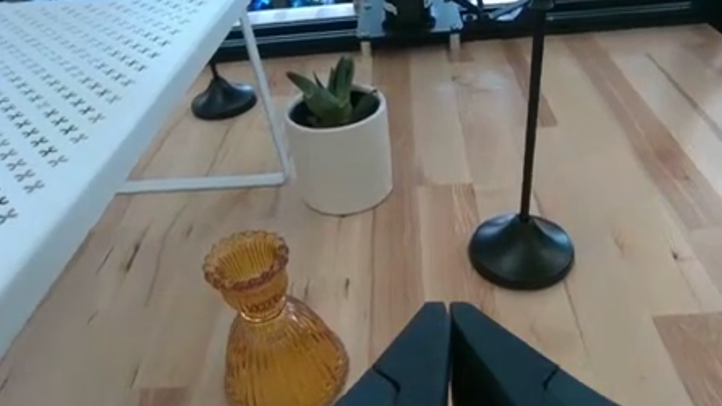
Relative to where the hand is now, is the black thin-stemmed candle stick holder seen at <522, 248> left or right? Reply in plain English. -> The answer is right.
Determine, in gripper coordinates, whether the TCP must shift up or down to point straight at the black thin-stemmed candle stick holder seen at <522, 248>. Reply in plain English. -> It's down.
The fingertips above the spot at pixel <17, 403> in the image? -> Yes.
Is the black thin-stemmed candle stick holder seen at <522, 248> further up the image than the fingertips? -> Yes.
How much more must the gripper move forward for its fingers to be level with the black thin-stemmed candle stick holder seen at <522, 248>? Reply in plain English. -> Around 8.9 in to go.
